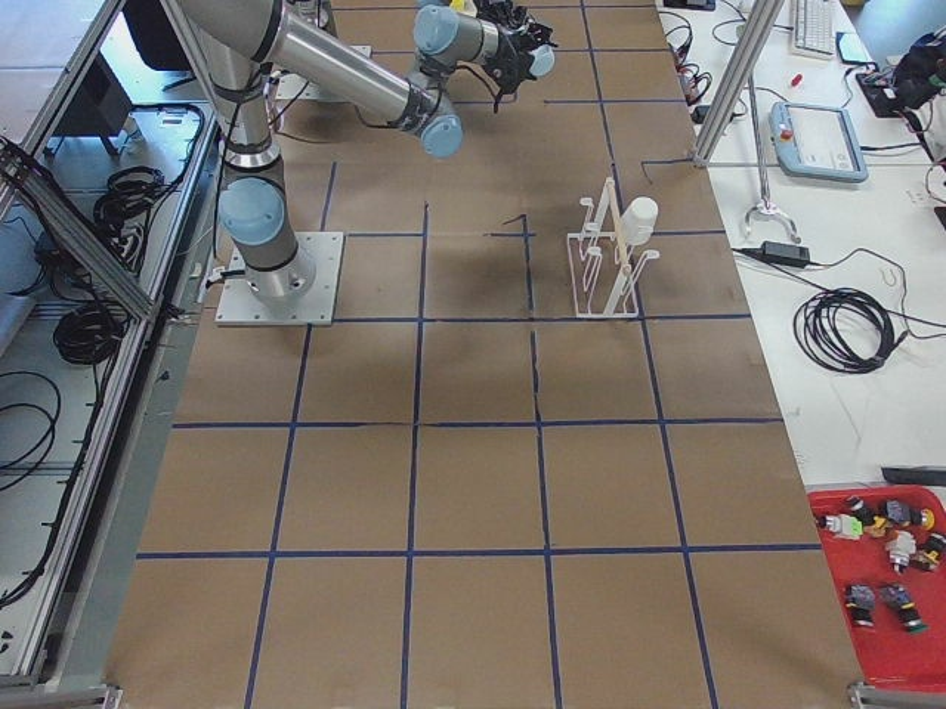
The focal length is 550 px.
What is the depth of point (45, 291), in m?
2.03
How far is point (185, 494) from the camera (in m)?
1.00
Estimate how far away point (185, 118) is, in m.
2.52
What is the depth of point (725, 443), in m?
1.03
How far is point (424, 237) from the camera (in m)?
1.30
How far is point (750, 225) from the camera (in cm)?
140.6
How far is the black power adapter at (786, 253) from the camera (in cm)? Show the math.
True size ≈ 11.3 cm
Opposite edges: (762, 249), (809, 257)
Size in the image = √((809 − 762)² + (257 − 249)²) = 48 px
Distance from the camera = focal length × true size ÷ size in the image = 550 × 11.3 ÷ 48 = 129.5 cm
